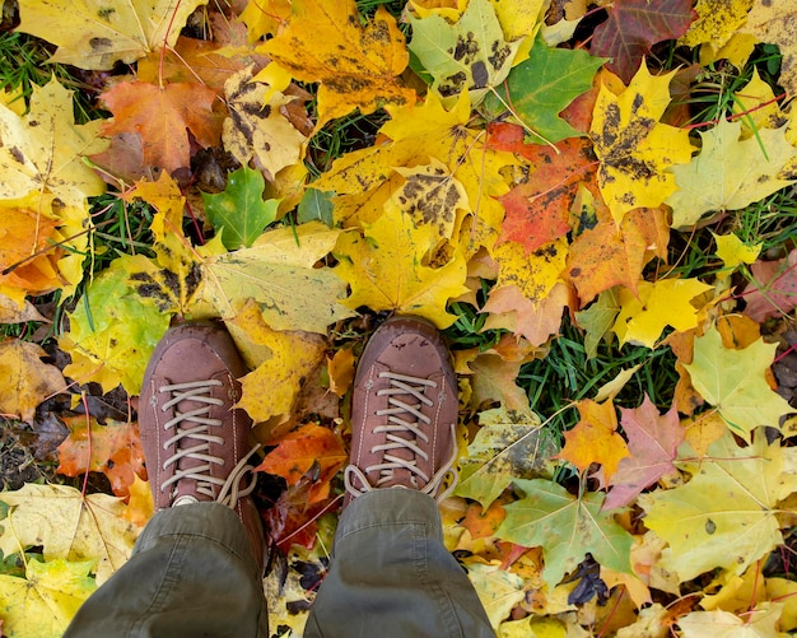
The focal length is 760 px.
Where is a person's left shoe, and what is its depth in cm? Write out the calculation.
Pixel: (197, 424)
Edge pixels: (180, 325), (261, 564)
Apparent size = √((261 - 180)² + (564 - 325)²) = 252 px
Actual size ≈ 25.5 cm
Distance = focal length × actual size / apparent size = 760 × 25.5 / 252 = 76.9 cm
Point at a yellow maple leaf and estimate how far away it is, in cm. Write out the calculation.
Pixel: (420, 148)
Edge pixels: (336, 161), (504, 181)
Apparent size = √((504 - 336)² + (181 - 161)²) = 169 px
Actual size ≈ 15.2 cm
Distance = focal length × actual size / apparent size = 760 × 15.2 / 169 = 68.4 cm
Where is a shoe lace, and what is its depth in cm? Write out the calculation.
Pixel: (201, 445)
Edge pixels: (180, 383), (224, 504)
Apparent size = √((224 - 180)² + (504 - 383)²) = 129 px
Actual size ≈ 13.0 cm
Distance = focal length × actual size / apparent size = 760 × 13.0 / 129 = 76.6 cm
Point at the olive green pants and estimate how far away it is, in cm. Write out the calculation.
Pixel: (229, 585)
Edge pixels: (80, 608), (462, 569)
Apparent size = √((462 - 80)² + (608 - 569)²) = 384 px
Actual size ≈ 33.0 cm
Distance = focal length × actual size / apparent size = 760 × 33.0 / 384 = 65.3 cm
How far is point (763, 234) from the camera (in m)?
0.754
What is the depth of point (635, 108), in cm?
65.5
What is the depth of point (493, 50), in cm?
64.5
